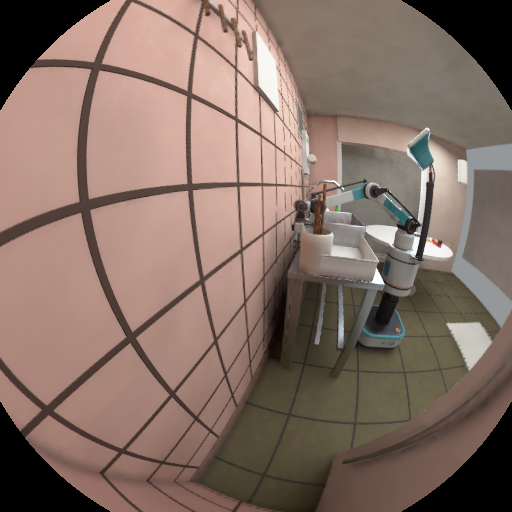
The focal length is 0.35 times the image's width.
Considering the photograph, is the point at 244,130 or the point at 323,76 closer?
the point at 244,130

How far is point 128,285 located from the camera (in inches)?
9.79

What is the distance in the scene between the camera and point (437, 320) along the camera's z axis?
122.1cm

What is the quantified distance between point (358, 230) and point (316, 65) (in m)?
1.731

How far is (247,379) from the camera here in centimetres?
92.6

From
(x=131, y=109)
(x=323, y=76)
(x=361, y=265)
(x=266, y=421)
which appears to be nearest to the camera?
(x=131, y=109)

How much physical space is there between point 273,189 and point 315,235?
386mm

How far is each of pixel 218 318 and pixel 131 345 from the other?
1.072ft

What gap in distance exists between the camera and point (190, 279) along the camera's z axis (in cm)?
40.9

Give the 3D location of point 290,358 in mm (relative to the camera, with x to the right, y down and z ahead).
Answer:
(240, 714, 1079)

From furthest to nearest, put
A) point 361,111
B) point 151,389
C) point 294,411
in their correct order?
point 361,111 → point 294,411 → point 151,389

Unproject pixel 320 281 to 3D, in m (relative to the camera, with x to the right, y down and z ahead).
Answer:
(0.301, 0.119, 0.786)

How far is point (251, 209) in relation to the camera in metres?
0.698

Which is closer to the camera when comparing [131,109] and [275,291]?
[131,109]

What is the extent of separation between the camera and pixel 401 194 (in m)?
2.576

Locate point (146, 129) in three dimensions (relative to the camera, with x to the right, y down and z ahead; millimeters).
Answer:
(-197, -227, 218)

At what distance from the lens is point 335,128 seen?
2262 mm

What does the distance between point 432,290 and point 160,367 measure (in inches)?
131.05

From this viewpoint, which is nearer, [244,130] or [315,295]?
[244,130]

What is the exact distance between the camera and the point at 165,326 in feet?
1.102

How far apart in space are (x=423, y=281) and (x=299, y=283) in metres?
2.878

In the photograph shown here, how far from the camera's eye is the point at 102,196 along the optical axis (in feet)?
0.596

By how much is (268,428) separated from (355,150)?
13.508 ft
